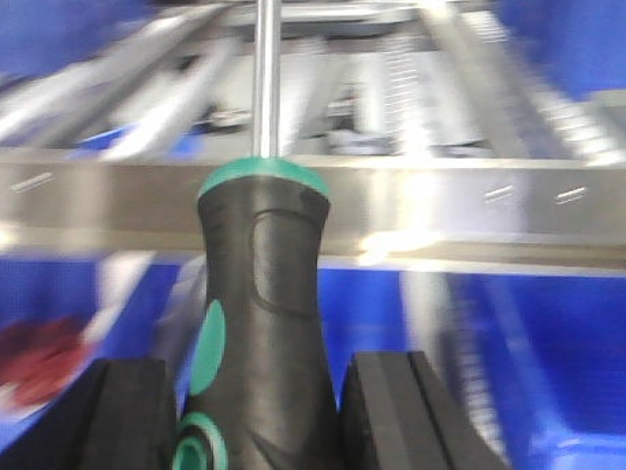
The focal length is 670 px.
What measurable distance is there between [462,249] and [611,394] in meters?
0.561

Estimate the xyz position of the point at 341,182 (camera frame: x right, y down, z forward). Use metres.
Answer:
(0.023, -0.044, 0.567)

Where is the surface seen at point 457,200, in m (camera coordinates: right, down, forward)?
(0.119, -0.029, 0.570)

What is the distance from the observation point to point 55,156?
568mm

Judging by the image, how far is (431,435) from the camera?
0.293 feet

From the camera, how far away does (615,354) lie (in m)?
1.010

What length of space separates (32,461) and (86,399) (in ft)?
0.048

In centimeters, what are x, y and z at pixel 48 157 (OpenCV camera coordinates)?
(-22.9, -6.7, 56.8)

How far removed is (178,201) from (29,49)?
58.2 cm

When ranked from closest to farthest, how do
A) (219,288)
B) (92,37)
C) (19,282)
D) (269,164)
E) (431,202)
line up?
(219,288) < (269,164) < (431,202) < (19,282) < (92,37)

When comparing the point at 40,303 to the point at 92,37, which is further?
the point at 92,37

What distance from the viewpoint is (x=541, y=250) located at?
586 millimetres

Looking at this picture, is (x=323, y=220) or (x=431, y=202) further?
(x=431, y=202)

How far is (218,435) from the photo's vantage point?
0.306 feet

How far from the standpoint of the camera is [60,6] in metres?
1.014

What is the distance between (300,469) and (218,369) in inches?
0.76

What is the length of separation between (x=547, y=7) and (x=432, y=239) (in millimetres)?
431

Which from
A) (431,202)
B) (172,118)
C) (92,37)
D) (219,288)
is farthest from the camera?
(92,37)

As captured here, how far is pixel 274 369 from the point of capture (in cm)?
10.2

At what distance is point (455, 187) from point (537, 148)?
0.173 metres

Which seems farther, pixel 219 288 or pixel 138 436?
pixel 219 288

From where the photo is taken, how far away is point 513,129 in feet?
2.384

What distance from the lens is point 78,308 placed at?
985 millimetres
